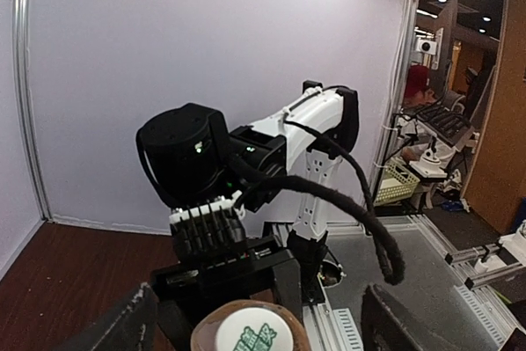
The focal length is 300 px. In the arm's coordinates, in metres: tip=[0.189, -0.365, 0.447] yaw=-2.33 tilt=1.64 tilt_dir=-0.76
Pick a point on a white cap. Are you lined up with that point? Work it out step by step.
White cap: at (251, 325)
Going straight down, the gripper lands at: (257, 319)
Offset right in the image ~ -0.002 m
Offset up in the image ~ -0.002 m
Image right, in the arm's axes = (cos(yaw), sin(yaw)) = (cos(-2.33), sin(-2.33)) = (-0.688, -0.725)
Image up, in the arm's axes = (-sin(yaw), cos(yaw)) = (0.725, -0.688)
Move = offset right * image right + offset up * image up = -0.002 * (-0.688, -0.725) + (-0.002) * (0.725, -0.688) = (0.000, 0.003) m
Goal = tip + move = (0.189, -0.365) + (0.000, 0.003) = (0.189, -0.362) m
Distance to move = sqrt(0.000**2 + 0.003**2) = 0.003 m
Lined up (within 0.02 m)? 0.003 < 0.02, so yes
